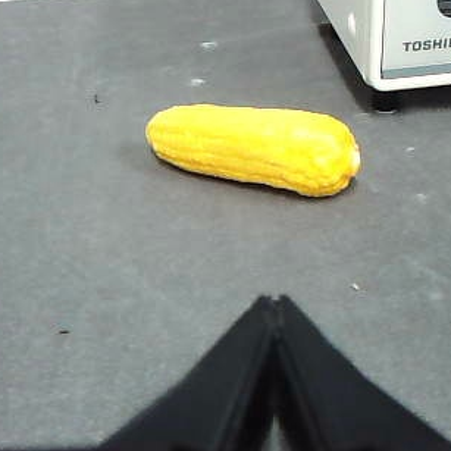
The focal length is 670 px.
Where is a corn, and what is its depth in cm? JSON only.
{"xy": [288, 149], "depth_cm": 35.5}
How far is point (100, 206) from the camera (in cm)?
37.7
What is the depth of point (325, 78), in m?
0.509
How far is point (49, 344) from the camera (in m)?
0.289
